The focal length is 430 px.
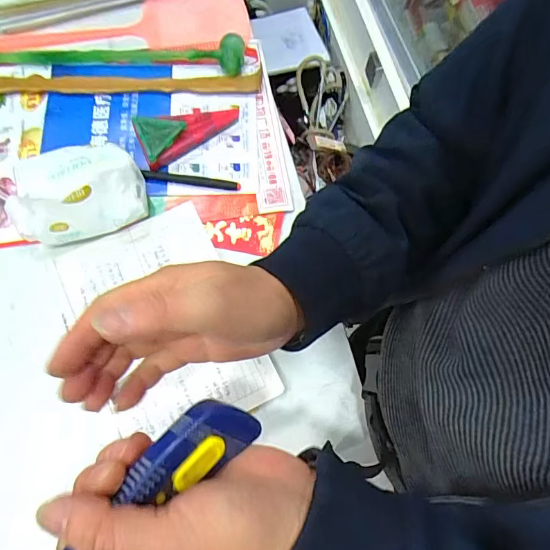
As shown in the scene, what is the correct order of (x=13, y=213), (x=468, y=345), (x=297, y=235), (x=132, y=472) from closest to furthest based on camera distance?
1. (x=132, y=472)
2. (x=468, y=345)
3. (x=297, y=235)
4. (x=13, y=213)

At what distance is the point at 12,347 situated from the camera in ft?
1.528

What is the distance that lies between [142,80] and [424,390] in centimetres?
53.9

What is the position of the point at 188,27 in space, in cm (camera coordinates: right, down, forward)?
(-12.5, -35.2, 63.4)

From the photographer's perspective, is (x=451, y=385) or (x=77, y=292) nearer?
(x=451, y=385)

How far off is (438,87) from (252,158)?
294mm

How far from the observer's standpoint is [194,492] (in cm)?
18.8

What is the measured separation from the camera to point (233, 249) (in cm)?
52.9

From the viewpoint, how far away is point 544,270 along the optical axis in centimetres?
21.2

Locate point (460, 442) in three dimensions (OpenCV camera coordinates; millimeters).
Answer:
(105, 96, 238)

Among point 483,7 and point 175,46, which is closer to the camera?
point 175,46

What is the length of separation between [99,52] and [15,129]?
0.501ft

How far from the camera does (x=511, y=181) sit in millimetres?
237

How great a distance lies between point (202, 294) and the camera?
0.731 feet

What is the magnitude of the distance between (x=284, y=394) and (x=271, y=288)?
25.2cm

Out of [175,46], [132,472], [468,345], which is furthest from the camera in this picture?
[175,46]

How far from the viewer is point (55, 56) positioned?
0.591m

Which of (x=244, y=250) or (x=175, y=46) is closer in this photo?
(x=244, y=250)

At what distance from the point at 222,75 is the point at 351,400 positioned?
46.3 cm

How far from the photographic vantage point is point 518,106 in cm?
24.0

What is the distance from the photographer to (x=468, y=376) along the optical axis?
249 mm

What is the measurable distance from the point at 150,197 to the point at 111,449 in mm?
384

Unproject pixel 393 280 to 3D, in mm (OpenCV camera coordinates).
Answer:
(78, 4, 287)
